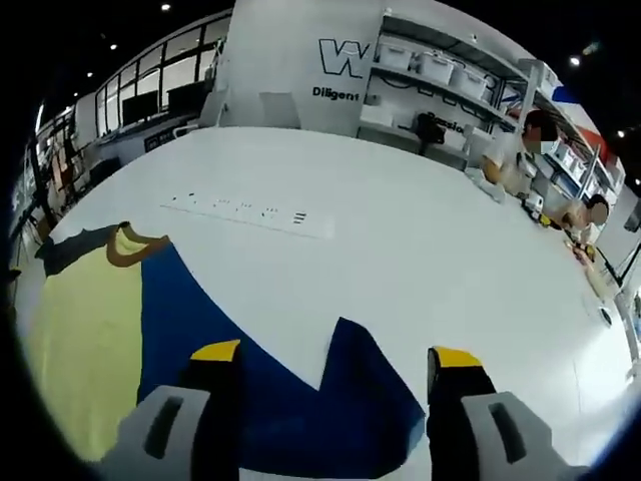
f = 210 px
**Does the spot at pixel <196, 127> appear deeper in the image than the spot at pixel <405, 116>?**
No

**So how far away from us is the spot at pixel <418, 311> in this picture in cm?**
19.1

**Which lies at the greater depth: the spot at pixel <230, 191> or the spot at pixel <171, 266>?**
spot at pixel <230, 191>

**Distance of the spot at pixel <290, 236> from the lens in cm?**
24.4

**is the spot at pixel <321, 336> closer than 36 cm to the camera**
Yes

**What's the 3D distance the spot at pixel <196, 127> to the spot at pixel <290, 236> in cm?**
208.4

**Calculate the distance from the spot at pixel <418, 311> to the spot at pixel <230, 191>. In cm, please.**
31.6

